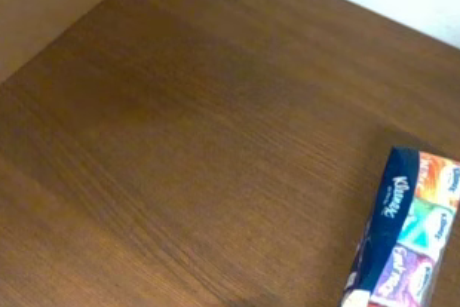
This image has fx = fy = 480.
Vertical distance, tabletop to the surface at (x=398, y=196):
5.9 centimetres
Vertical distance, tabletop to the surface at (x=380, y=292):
6.3 centimetres
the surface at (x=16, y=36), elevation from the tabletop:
3.5 centimetres
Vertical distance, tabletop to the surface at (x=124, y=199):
0.0 centimetres
